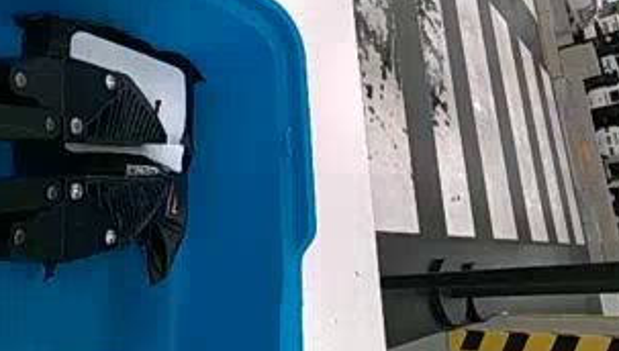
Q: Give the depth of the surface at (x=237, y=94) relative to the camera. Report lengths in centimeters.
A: 22.5
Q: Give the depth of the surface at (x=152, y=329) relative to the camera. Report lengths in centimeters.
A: 21.2
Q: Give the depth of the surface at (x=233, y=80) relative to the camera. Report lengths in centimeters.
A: 22.6
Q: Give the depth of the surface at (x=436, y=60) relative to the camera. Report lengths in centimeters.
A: 261.9
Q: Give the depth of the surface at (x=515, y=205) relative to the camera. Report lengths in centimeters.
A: 322.8
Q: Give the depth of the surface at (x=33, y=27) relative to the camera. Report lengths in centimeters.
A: 17.6
